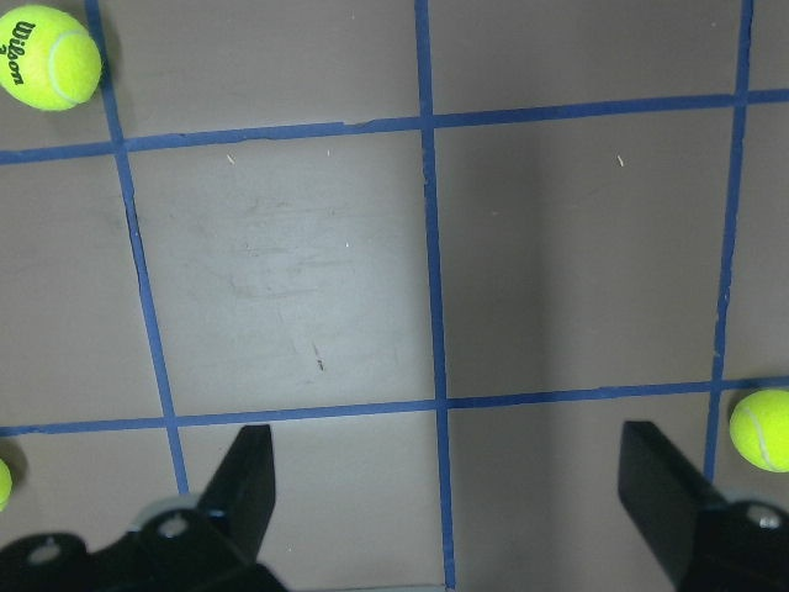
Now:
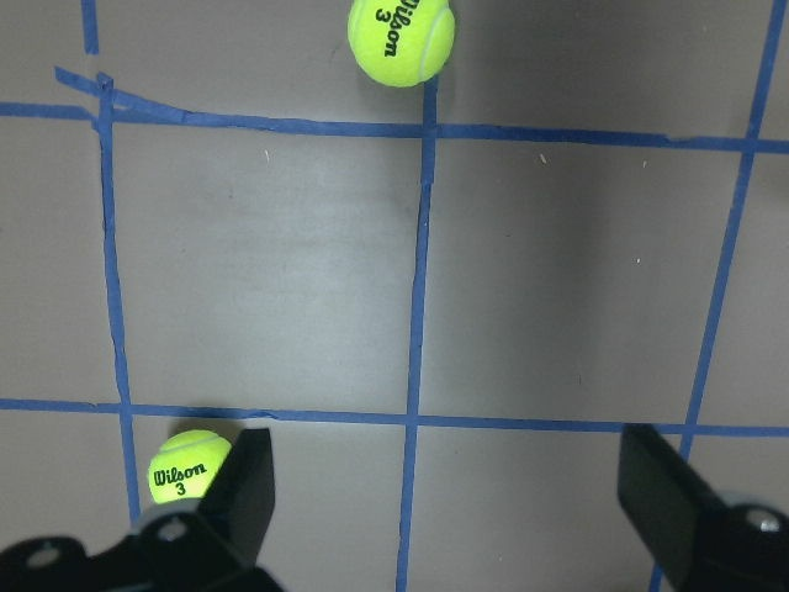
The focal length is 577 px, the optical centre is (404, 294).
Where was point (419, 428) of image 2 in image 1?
[180, 429]
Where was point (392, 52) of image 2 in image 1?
[20, 80]
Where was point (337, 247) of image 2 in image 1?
[60, 265]
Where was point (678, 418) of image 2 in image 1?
[428, 395]
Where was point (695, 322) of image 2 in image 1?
[419, 299]
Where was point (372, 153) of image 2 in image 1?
[72, 173]
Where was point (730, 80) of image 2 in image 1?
[391, 63]
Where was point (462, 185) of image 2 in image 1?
[162, 193]
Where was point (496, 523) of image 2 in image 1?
[277, 515]
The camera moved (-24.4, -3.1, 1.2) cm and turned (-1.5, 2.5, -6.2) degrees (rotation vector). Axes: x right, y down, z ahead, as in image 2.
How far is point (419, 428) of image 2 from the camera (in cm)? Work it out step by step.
In image 1: (180, 429)
Lens distortion: small
Corrected for the turn = (180, 429) rotated by (1.5, -2.5, 6.2) degrees = (139, 389)
Parallax in x = 139 - 419 = -280 px
Pixels from centre = 139 - 404 = -265 px
Depth = (focal length * move right - pixels from centre * move ahead) / parallax = (577 * (-24.4) - (-265) * 1.2) / (-280) = (-14078.8 - (-318)) / (-280) = -13760.8 / (-280) = 49.1 cm
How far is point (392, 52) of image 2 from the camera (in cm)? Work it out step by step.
In image 1: (20, 80)
Lens distortion: small
Corrected for the turn = (20, 80) rotated by (1.5, -2.5, 6.2) degrees = (6, 12)
Parallax in x = 6 - 392 = -386 px
Pixels from centre = 6 - 404 = -398 px
Depth = (focal length * move right - pixels from centre * move ahead) / parallax = (577 * (-24.4) - (-398) * 1.2) / (-386) = (-14078.8 - (-477.6)) / (-386) = -13601.2 / (-386) = 35.2 cm
